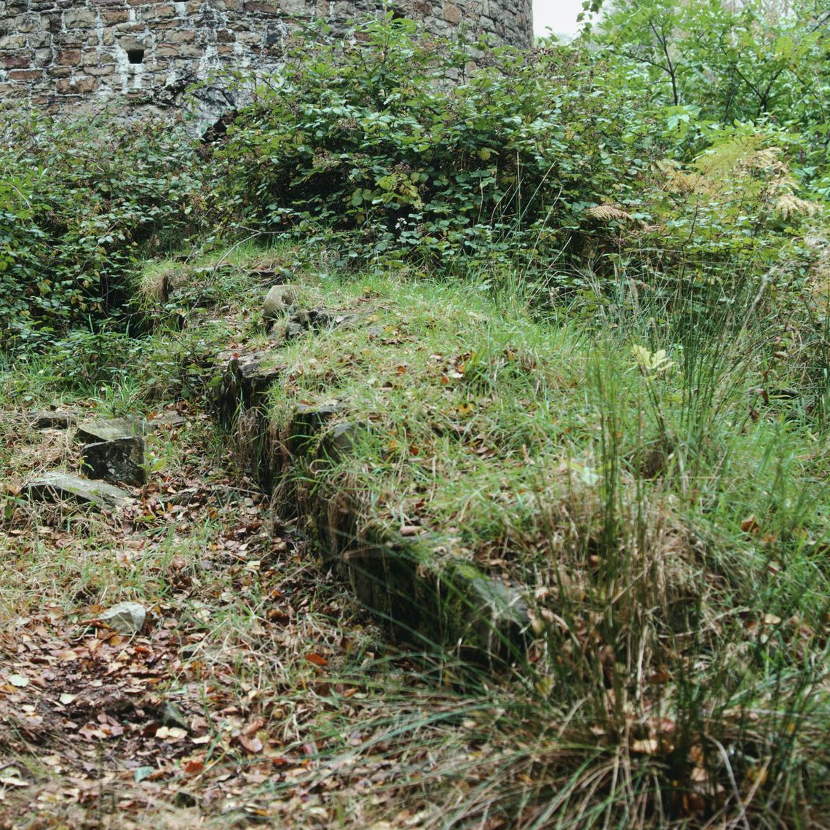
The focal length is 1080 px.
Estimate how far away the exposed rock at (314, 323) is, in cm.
511.3
